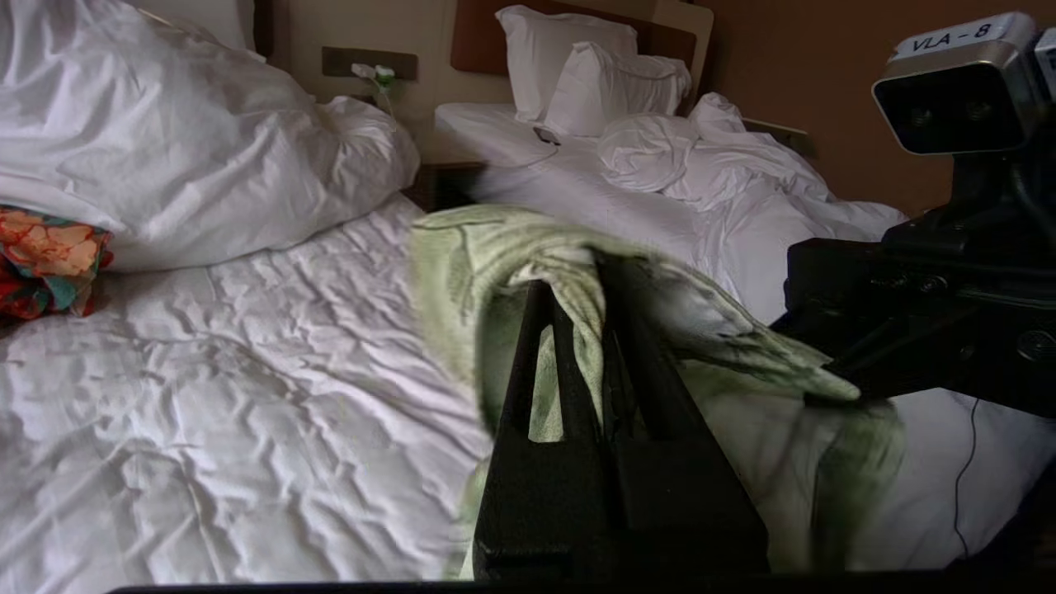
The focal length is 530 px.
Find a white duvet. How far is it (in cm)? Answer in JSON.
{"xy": [166, 140], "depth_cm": 78.4}
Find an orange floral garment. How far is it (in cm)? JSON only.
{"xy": [45, 260], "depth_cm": 66.9}
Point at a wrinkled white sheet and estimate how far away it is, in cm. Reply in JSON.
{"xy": [207, 396], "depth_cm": 63.4}
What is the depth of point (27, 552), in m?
0.46
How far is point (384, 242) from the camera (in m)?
1.03
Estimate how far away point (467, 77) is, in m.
2.10
